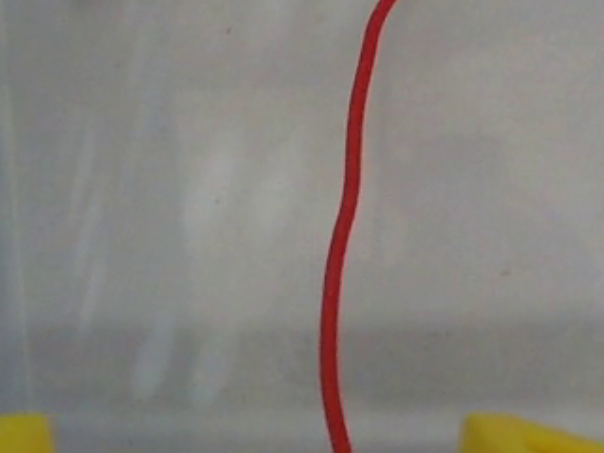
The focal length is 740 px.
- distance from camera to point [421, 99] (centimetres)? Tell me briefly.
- Point [421, 99] sits about 15.7 cm away.
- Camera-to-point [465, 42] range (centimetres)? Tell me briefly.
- 15.5 cm or so.
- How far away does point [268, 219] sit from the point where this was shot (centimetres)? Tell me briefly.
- Close to 16.6 cm.
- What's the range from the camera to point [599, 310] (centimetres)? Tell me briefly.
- That's 15.4 cm.
